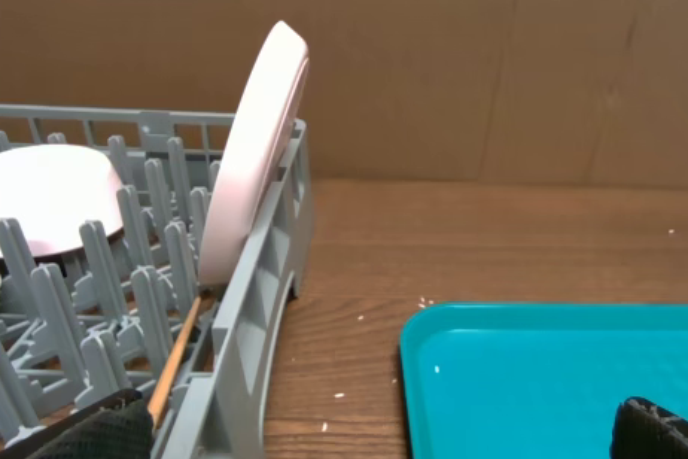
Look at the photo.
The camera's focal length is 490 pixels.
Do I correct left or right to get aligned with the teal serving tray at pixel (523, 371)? Right, I think.
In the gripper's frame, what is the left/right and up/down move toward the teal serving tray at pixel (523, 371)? It's 9.7 cm right and 15.4 cm down in the gripper's frame.
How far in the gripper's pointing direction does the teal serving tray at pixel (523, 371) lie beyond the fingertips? Approx. 19.2 cm.
